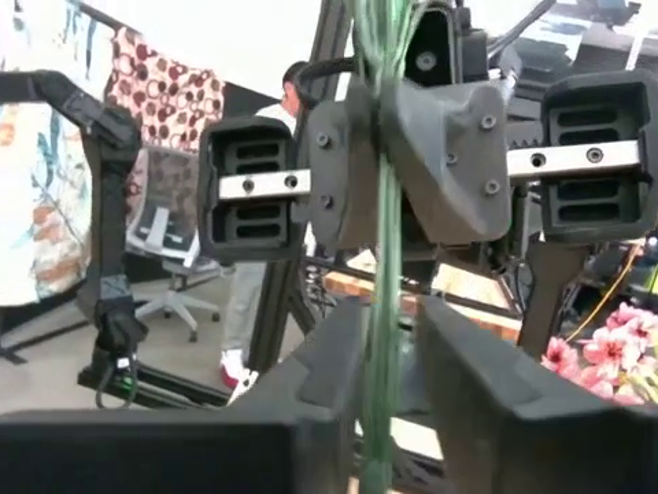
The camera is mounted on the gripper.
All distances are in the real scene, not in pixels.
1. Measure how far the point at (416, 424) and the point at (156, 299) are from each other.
276cm
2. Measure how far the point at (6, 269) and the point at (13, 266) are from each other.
4cm
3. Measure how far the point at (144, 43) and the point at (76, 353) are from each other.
193cm
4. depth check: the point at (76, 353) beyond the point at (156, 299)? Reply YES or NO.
NO
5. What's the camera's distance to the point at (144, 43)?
290cm
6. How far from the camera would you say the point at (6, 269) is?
217cm
